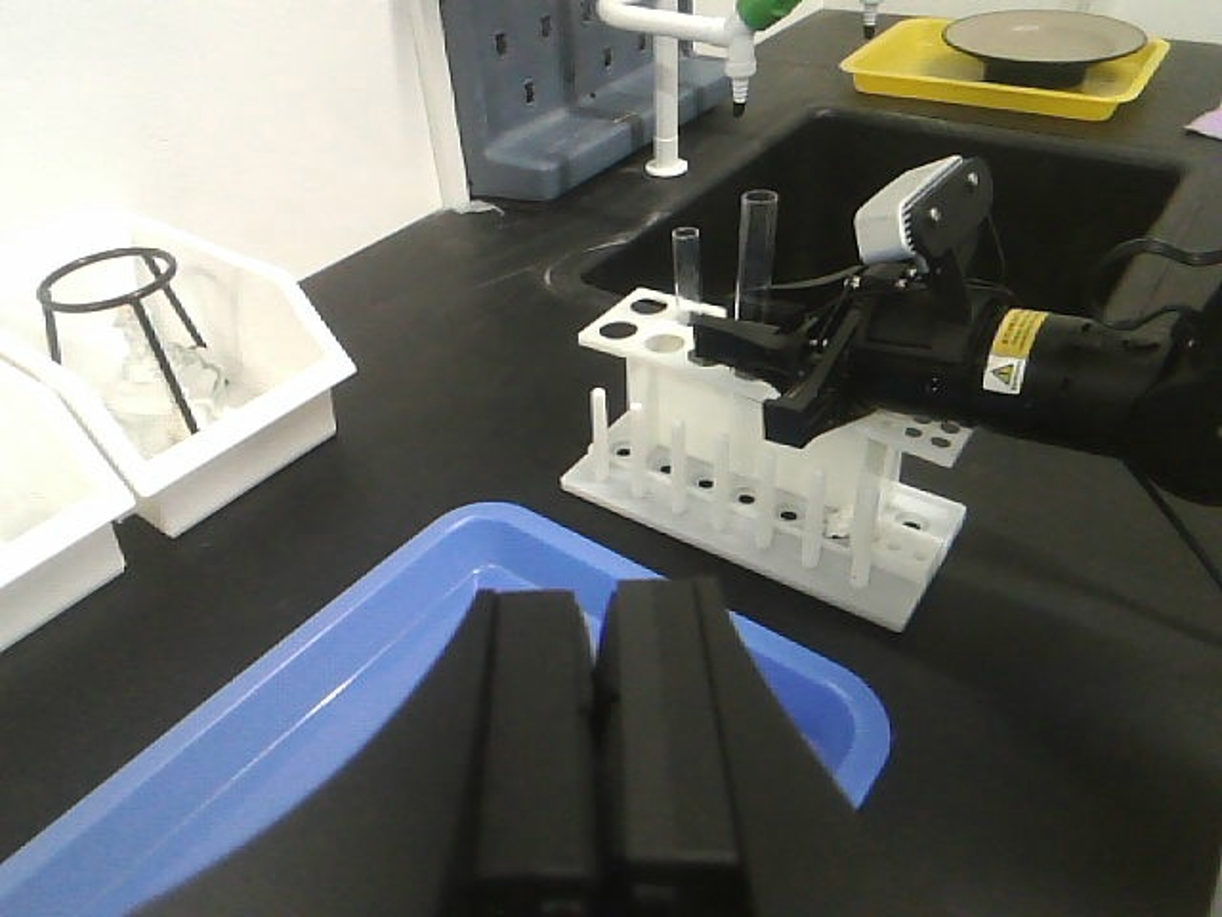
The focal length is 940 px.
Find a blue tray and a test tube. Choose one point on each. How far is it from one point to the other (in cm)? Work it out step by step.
Blue tray: at (277, 730), depth ≈ 44.4 cm
Test tube: at (684, 237), depth ≈ 53.0 cm
Gap across the image ≈ 31.9 cm
Depth gap = 53.0 - 44.4 = 8.6 cm
Straight-line distance = √(gap across the image² + depth gap²) = √(31.9² + 8.6²) = 33.0 cm
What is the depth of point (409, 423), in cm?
65.9
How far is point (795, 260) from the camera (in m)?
1.162
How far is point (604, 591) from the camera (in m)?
0.491
